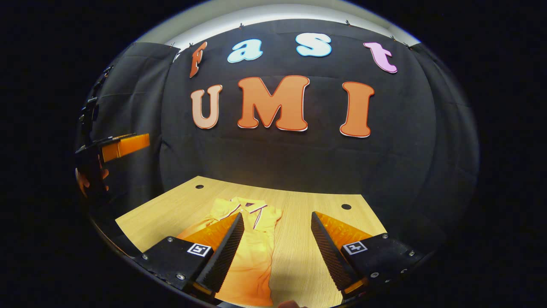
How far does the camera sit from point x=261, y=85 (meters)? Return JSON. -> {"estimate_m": 0.570}
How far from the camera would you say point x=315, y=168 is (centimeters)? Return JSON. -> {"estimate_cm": 66.6}
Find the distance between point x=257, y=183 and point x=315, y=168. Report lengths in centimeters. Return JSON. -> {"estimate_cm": 34.8}
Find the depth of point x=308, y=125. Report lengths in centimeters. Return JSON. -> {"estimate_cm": 59.3}
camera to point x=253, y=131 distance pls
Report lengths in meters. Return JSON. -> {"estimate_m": 0.676}
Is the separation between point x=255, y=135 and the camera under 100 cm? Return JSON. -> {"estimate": true}
